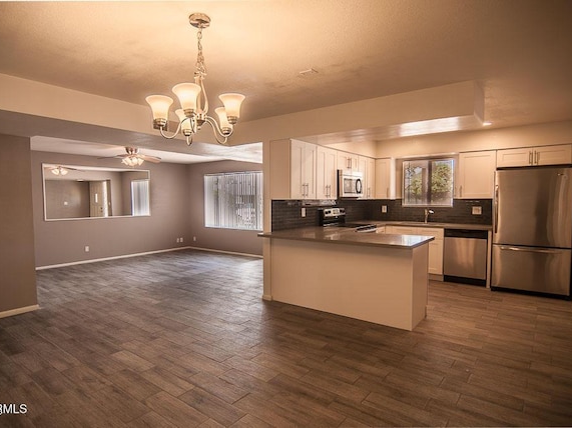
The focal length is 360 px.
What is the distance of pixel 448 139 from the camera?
19.8 feet

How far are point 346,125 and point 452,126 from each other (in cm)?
110

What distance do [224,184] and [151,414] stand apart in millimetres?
7027

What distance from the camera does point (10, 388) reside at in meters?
2.73

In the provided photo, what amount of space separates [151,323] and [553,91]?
491 centimetres

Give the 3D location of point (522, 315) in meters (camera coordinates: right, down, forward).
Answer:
(2.75, 1.19, 4.34)

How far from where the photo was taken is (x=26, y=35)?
7.74ft

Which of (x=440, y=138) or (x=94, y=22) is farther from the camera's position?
(x=440, y=138)

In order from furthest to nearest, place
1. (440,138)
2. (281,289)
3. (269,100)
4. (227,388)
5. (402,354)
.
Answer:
(440,138)
(281,289)
(269,100)
(402,354)
(227,388)

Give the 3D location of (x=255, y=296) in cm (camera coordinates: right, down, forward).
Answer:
(-43, 117, 513)

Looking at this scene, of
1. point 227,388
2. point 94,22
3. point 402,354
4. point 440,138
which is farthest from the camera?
point 440,138

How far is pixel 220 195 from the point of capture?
363 inches

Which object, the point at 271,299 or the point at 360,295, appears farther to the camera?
the point at 271,299

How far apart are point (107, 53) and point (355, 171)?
426 cm

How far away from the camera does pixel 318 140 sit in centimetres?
478

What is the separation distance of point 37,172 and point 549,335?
846 centimetres

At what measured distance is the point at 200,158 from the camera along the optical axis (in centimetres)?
855

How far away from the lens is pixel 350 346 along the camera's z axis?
3435mm

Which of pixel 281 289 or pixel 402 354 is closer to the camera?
pixel 402 354

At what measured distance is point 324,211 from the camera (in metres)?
5.91

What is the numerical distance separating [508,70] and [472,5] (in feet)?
4.23

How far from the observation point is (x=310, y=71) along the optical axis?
3.09 metres

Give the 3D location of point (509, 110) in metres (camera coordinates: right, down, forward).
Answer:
(2.69, -1.25, 4.48)
